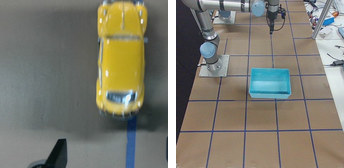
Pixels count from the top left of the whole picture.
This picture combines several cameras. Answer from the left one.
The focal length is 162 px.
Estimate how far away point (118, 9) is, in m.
0.149
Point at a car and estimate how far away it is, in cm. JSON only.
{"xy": [121, 66], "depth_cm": 14.6}
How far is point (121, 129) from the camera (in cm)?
18.6
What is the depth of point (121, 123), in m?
0.185
